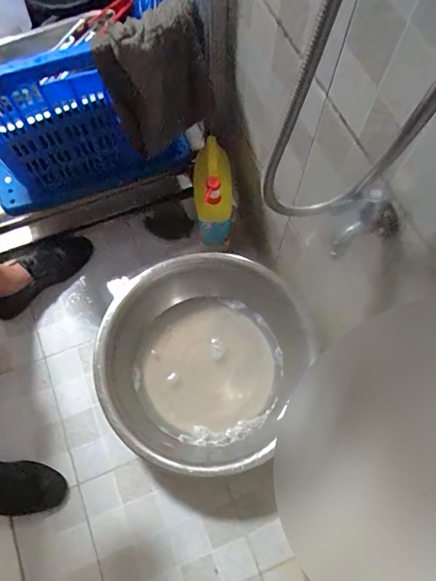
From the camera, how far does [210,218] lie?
96.1 cm

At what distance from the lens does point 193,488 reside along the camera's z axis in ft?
2.931

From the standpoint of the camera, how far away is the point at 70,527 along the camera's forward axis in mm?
873

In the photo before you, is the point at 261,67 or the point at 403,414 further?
the point at 403,414

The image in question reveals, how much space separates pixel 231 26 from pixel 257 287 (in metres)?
0.520

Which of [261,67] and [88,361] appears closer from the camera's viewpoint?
[261,67]

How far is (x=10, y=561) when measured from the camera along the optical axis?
85.6cm

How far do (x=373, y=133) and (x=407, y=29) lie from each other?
125mm

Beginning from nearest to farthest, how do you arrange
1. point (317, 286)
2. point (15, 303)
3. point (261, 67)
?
point (261, 67) → point (317, 286) → point (15, 303)

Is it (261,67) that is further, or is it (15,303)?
(15,303)

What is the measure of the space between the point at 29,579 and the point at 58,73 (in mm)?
966

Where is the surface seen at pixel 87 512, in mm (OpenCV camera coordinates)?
(-277, 471, 883)

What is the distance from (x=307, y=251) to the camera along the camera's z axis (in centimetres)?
87.9

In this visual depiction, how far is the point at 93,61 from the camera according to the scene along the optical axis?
2.273 ft

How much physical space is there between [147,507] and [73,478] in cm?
17.2

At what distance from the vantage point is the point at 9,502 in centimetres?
87.6

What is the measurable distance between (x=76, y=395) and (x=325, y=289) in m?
0.616

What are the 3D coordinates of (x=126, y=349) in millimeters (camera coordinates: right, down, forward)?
(-218, 140, 991)

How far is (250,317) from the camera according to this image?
1.002 metres

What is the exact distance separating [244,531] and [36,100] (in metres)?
0.917

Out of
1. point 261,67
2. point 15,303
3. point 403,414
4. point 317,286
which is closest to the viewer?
point 261,67

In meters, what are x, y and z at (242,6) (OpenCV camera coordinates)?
(0.037, -0.430, 0.629)

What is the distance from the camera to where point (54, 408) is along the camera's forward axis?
3.149 ft
